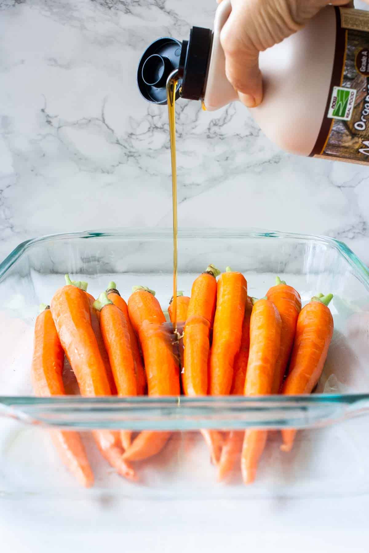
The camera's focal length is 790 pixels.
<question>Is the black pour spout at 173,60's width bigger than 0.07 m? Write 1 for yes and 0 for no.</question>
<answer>0</answer>
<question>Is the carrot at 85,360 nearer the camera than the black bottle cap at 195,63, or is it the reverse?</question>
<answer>the black bottle cap</answer>
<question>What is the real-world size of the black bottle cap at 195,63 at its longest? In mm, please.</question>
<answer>40 mm</answer>
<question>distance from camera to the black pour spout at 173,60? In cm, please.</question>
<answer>46.2 cm</answer>
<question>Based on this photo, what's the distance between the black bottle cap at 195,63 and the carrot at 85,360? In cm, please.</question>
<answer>19.7 cm</answer>
